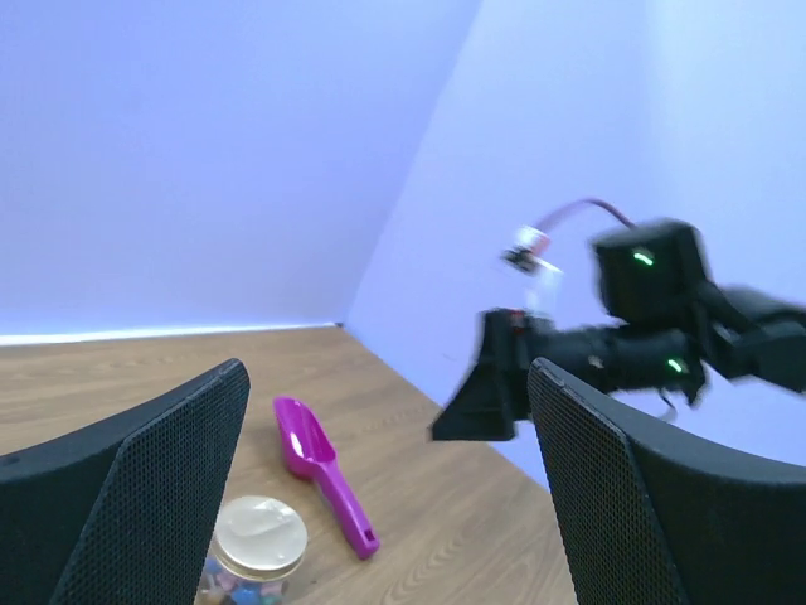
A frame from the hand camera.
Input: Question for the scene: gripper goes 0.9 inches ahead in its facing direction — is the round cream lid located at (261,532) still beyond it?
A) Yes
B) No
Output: A)
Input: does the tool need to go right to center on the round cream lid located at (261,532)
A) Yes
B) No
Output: B)
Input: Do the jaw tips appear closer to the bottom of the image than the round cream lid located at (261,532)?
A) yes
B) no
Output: B)
